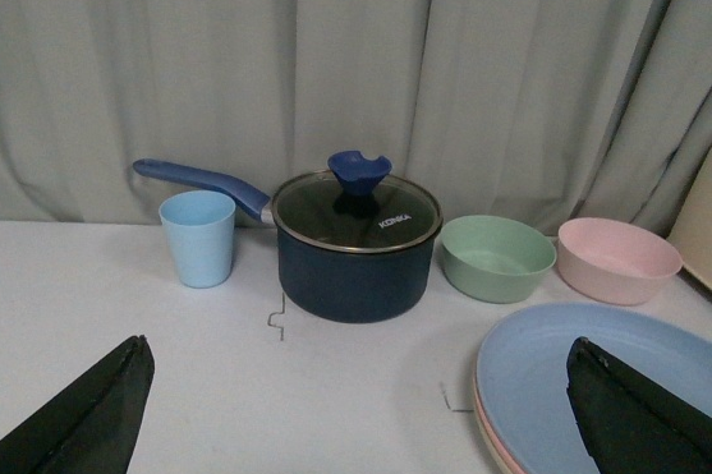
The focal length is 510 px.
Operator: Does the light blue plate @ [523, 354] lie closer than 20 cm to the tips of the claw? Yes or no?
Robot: No
